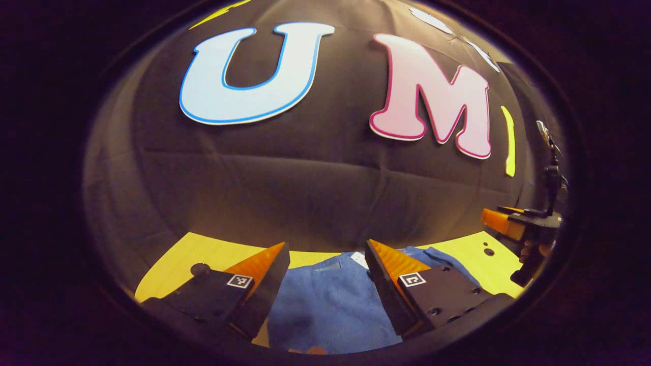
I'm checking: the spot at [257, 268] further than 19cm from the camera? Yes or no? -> No
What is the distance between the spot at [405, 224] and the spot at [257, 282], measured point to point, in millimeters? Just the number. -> 402
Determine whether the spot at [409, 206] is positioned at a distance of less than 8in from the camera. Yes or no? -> No
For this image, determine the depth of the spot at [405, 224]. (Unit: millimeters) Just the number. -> 380
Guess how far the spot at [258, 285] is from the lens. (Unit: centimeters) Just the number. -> 6.8
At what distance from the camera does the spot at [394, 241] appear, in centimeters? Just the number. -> 41.0
